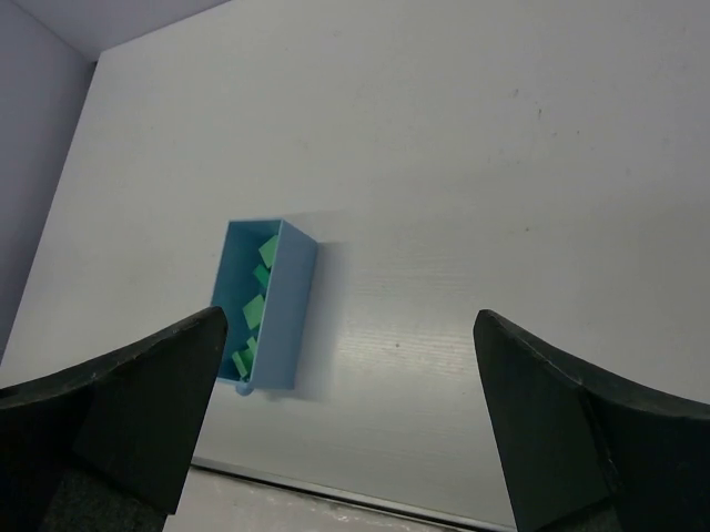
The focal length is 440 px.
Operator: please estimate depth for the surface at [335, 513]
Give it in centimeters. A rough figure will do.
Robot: 39 cm, roughly.
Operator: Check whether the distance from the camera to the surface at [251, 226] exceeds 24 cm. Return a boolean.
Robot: True
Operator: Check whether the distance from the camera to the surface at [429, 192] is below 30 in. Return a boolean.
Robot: True
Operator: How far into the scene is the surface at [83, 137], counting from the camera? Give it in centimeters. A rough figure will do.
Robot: The surface at [83, 137] sits about 79 cm away.
